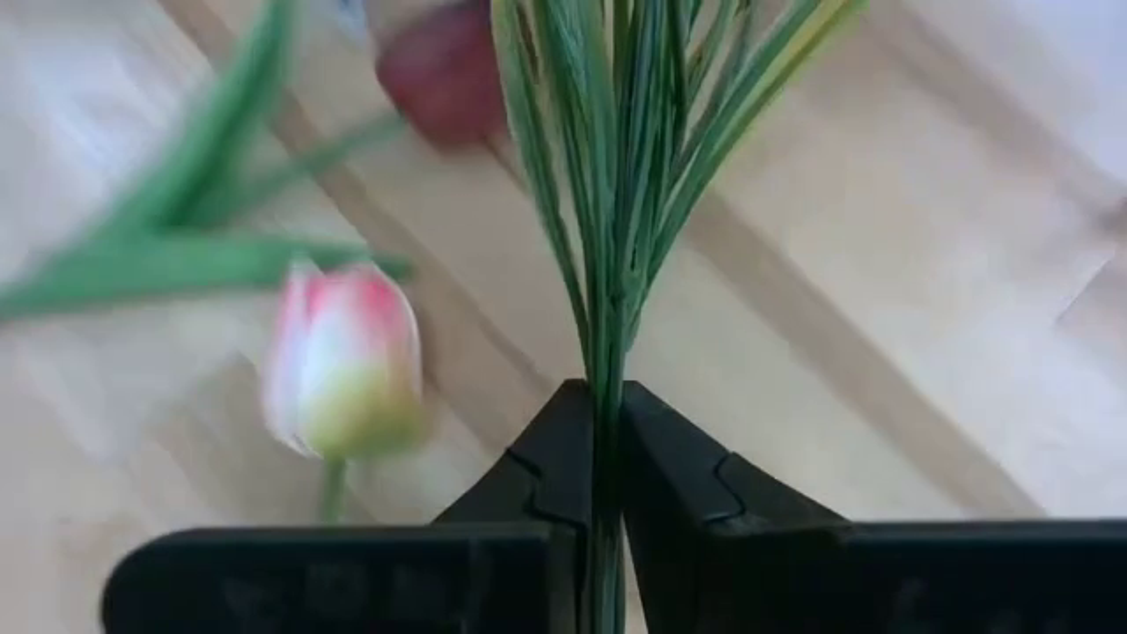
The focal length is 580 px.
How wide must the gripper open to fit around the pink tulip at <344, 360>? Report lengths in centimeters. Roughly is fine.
3cm
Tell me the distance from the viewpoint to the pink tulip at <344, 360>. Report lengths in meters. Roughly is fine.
0.13m
